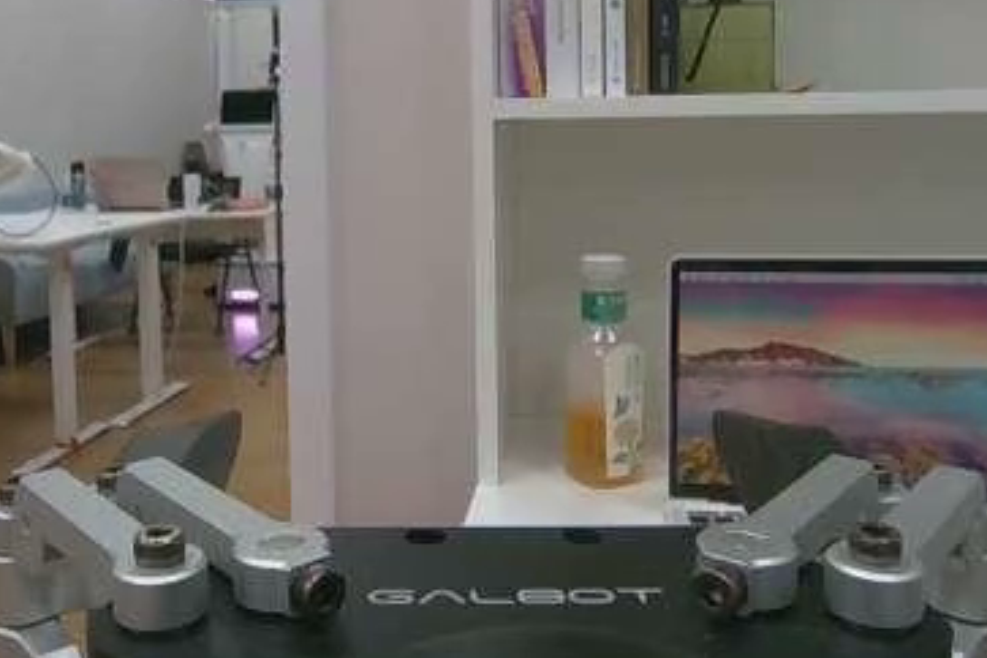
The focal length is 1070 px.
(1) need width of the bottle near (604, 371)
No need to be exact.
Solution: About 6 centimetres.
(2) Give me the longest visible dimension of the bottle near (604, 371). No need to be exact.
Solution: About 20 centimetres.
